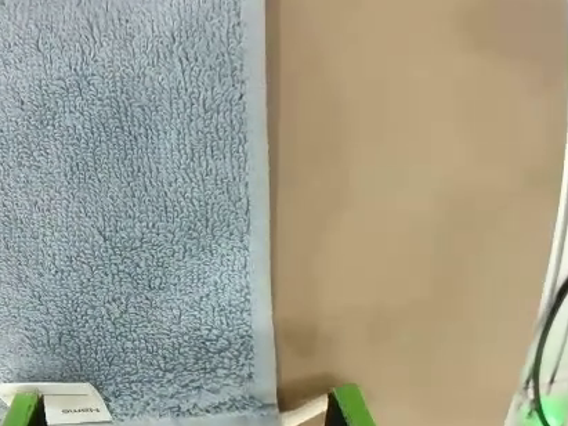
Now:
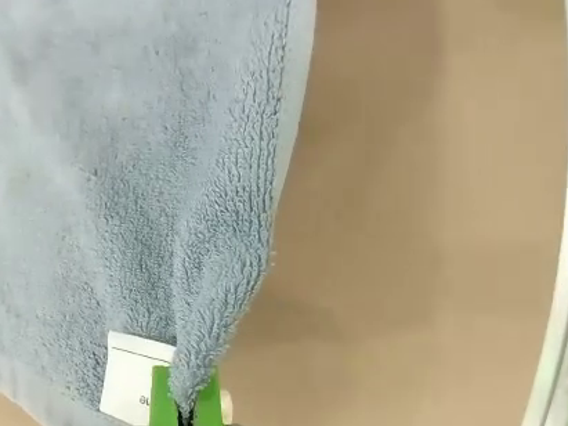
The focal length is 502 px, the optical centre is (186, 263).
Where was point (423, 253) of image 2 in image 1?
[364, 286]
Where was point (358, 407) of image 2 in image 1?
out of view
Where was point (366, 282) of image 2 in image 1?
[279, 330]
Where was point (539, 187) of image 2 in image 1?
[529, 187]
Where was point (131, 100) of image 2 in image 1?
out of view
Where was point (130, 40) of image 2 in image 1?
out of view
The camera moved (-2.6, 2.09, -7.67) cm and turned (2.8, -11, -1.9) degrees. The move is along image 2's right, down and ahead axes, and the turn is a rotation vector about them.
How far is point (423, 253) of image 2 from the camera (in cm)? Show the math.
Match in image 1: (364, 286)
Lens distortion: too large to triangulate
Depth by eye ≈ 21.2 cm
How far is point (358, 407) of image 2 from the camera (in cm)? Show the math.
Match in image 1: out of view, so can't triangulate
Depth by eye ≈ 24.1 cm
